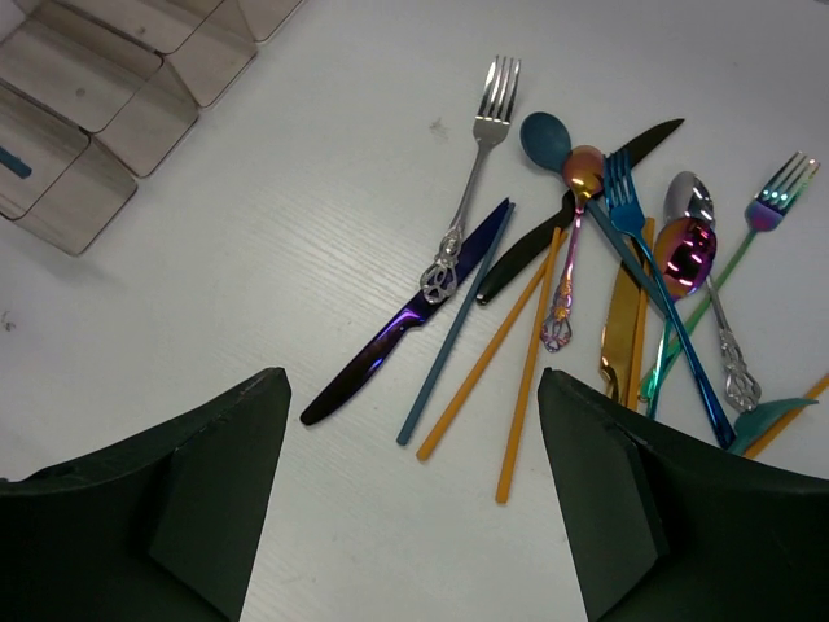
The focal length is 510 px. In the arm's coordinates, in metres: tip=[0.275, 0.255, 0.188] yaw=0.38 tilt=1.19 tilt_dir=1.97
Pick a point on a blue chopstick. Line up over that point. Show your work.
Blue chopstick: pixel (409, 424)
Where the gripper would land: (433, 438)
Offset right in the image ~ -0.015 m
Offset up in the image ~ 0.009 m
Image right, in the arm's axes = (cos(yaw), sin(yaw)) = (cos(0.38), sin(0.38)) = (0.929, 0.371)
Image up, in the arm's axes = (-sin(yaw), cos(yaw)) = (-0.371, 0.929)
Move = offset right * image right + offset up * image up = -0.015 * (0.929, 0.371) + 0.009 * (-0.371, 0.929) = (-0.017, 0.003) m
New position = tip + move = (0.275, 0.255) + (-0.017, 0.003) = (0.258, 0.258) m
Length of the move = sqrt((-0.017)**2 + 0.003**2) = 0.017 m
Lined up before the move (within 0.02 m)? 0.017 < 0.02, so yes
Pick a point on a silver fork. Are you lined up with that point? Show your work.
Silver fork: pixel (438, 281)
Where the gripper would land: (433, 438)
Offset right in the image ~ 0.006 m
Offset up in the image ~ 0.105 m
Image right, in the arm's axes = (cos(yaw), sin(yaw)) = (cos(0.38), sin(0.38)) = (0.929, 0.371)
Image up, in the arm's axes = (-sin(yaw), cos(yaw)) = (-0.371, 0.929)
Move = offset right * image right + offset up * image up = 0.006 * (0.929, 0.371) + 0.105 * (-0.371, 0.929) = (-0.033, 0.100) m
New position = tip + move = (0.275, 0.255) + (-0.033, 0.100) = (0.242, 0.355) m
Length of the move = sqrt((-0.033)**2 + 0.100**2) = 0.105 m
Lined up (within 0.02 m)? 0.105 >= 0.02, so no
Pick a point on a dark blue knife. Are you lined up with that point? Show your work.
Dark blue knife: pixel (416, 311)
Where the gripper would land: (433, 438)
Offset right in the image ~ -0.009 m
Offset up in the image ~ 0.084 m
Image right, in the arm's axes = (cos(yaw), sin(yaw)) = (cos(0.38), sin(0.38)) = (0.929, 0.371)
Image up, in the arm's axes = (-sin(yaw), cos(yaw)) = (-0.371, 0.929)
Move = offset right * image right + offset up * image up = -0.009 * (0.929, 0.371) + 0.084 * (-0.371, 0.929) = (-0.040, 0.075) m
New position = tip + move = (0.275, 0.255) + (-0.040, 0.075) = (0.235, 0.330) m
Length of the move = sqrt((-0.040)**2 + 0.075**2) = 0.085 m
Lined up (within 0.02 m)? 0.085 >= 0.02, so no
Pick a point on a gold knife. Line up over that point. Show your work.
Gold knife: pixel (623, 314)
Where the gripper would land: (433, 438)
Offset right in the image ~ 0.128 m
Offset up in the image ~ 0.079 m
Image right, in the arm's axes = (cos(yaw), sin(yaw)) = (cos(0.38), sin(0.38)) = (0.929, 0.371)
Image up, in the arm's axes = (-sin(yaw), cos(yaw)) = (-0.371, 0.929)
Move = offset right * image right + offset up * image up = 0.128 * (0.929, 0.371) + 0.079 * (-0.371, 0.929) = (0.090, 0.121) m
New position = tip + move = (0.275, 0.255) + (0.090, 0.121) = (0.365, 0.376) m
Length of the move = sqrt(0.090**2 + 0.121**2) = 0.151 m
Lined up before the move (within 0.02 m)? 0.151 >= 0.02, so no
